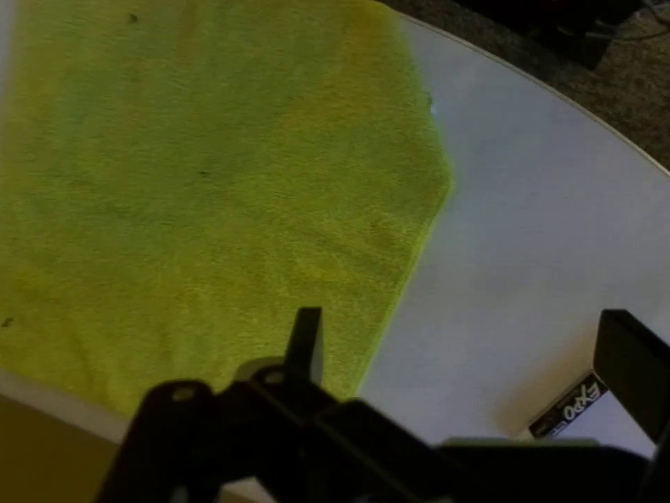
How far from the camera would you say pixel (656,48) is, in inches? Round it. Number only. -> 41
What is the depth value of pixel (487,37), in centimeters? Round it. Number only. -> 108
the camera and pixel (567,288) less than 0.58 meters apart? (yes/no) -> Yes.
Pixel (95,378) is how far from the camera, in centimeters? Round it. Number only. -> 43
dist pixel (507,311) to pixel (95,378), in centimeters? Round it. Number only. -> 33
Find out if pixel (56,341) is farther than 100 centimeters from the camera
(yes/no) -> No.
